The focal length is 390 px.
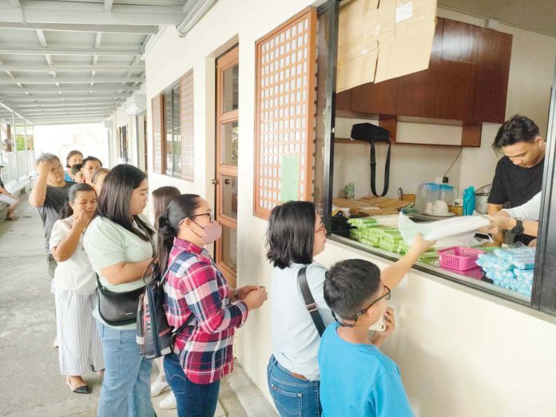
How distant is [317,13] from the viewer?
187cm

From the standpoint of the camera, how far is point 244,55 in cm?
250

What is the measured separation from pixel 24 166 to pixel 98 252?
16386 mm

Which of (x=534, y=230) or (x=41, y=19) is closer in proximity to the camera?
(x=534, y=230)

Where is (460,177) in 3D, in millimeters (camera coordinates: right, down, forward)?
(1712, -289, 3695)

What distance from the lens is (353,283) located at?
3.59 ft

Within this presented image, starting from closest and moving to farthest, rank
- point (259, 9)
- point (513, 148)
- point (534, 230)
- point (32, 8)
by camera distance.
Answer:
point (534, 230) → point (513, 148) → point (259, 9) → point (32, 8)

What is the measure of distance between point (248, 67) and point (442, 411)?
2.05 meters

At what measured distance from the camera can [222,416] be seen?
7.48 ft

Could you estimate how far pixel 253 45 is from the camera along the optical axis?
2.35m

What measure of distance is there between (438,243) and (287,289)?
0.60 metres

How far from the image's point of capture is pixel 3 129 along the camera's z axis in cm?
1188

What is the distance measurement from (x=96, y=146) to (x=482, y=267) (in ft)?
88.4

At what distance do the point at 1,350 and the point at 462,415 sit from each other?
3.24 meters

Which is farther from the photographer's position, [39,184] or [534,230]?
[39,184]

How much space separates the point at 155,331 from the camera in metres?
1.48

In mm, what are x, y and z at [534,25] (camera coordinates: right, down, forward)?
(2432, -1742, 3742)

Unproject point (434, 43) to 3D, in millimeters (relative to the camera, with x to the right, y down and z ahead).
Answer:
(1138, -1202, 2869)

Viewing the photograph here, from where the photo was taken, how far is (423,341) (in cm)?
136

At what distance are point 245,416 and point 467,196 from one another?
232cm

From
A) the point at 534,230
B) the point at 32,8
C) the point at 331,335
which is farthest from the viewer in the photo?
the point at 32,8

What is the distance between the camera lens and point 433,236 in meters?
1.30

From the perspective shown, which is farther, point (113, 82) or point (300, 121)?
point (113, 82)
